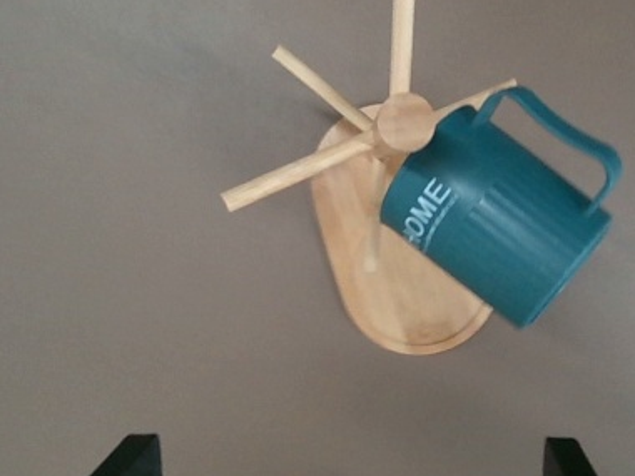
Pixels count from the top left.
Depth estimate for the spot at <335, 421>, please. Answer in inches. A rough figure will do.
Its depth is about 23 in.
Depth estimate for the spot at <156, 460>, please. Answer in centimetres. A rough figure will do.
Roughly 16 cm from the viewpoint.
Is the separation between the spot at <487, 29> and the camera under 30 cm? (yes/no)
no
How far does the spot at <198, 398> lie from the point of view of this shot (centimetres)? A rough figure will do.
The depth is 58 cm.
